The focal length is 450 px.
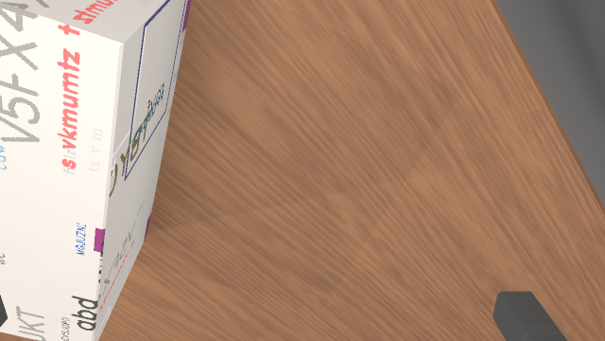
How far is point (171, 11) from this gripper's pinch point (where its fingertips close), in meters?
0.115

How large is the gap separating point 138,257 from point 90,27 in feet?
0.680

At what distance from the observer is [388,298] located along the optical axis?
0.306 metres

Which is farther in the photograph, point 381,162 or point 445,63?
point 381,162

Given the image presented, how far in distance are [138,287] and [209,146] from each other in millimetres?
141

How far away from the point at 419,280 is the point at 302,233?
0.086 m

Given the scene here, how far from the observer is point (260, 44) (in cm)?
20.0

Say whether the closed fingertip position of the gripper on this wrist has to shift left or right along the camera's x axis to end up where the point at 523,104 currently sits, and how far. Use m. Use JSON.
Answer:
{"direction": "right", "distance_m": 0.114}

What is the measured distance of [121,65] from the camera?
0.122 metres

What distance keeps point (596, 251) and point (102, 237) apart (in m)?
0.269

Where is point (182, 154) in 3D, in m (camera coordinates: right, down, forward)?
(-0.064, -0.008, 0.241)

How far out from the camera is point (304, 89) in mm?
213

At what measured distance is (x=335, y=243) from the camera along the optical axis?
0.276 meters

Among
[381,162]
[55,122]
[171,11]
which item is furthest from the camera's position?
[381,162]

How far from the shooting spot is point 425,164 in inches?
9.26

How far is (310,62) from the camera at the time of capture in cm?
20.4

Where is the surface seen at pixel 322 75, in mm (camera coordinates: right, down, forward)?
(9, -44, 208)

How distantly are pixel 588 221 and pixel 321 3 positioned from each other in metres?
0.193

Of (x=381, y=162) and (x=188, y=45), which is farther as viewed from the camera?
(x=381, y=162)

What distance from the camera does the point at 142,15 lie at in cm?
13.4

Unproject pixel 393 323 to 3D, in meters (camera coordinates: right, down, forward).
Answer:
(0.066, 0.110, 0.323)

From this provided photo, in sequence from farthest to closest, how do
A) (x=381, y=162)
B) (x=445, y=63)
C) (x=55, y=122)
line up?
(x=381, y=162) > (x=445, y=63) > (x=55, y=122)

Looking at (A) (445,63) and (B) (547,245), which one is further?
(B) (547,245)

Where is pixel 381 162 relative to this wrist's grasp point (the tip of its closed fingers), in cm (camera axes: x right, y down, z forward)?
(5.2, -3.2, 14.4)

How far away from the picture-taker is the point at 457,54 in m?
0.198

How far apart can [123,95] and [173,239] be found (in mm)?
166
